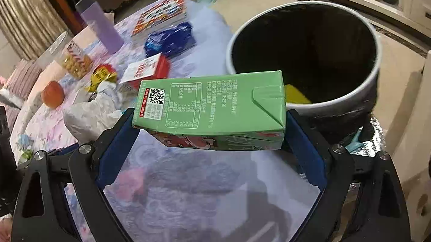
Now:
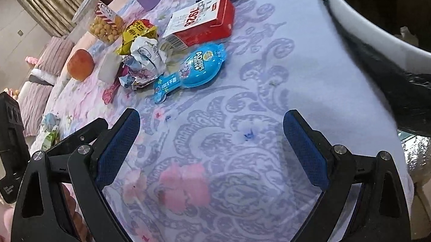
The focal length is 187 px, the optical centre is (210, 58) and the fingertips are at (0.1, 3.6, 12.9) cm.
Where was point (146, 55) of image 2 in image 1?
[108, 96]
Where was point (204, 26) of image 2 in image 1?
[146, 79]
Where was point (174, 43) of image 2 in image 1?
[128, 87]
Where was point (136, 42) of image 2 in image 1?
[101, 85]
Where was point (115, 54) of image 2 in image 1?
[85, 91]
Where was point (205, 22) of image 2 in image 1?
[147, 76]
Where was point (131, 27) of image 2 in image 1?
[97, 71]
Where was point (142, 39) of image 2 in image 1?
[105, 83]
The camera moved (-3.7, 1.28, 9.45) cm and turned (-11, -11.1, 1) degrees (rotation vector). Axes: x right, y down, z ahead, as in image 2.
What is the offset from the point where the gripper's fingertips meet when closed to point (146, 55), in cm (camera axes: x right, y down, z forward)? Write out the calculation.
Same point in image 1: (108, 96)
Lens distortion: too large to triangulate
Estimated depth ≈ 22.4 cm
Right of the camera ≈ -7.9 cm
Down from the camera ≈ -0.4 cm
Offset = (right, down, depth) - fingertips = (-7.9, -0.4, 22.4) - (0.1, 3.6, 12.9) = (-8.0, -4.0, 9.5) cm
If I closed now, would that point be between the fingertips? no
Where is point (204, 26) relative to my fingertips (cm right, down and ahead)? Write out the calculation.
Same point in image 1: (146, 79)
Lens distortion: too large to triangulate
Estimated depth ≈ 20.2 cm
Right of the camera = (x - centre x) × depth / focal length = (204 - 210) × 20.2 / 187 = -0.6 cm
Down from the camera = (y - centre y) × depth / focal length = (26 - 58) × 20.2 / 187 = -3.5 cm
Offset = (right, down, depth) - fingertips = (-0.6, -3.5, 20.2) - (0.1, 3.6, 12.9) = (-0.7, -7.1, 7.3) cm
If I closed now, would that point be between the fingertips? no
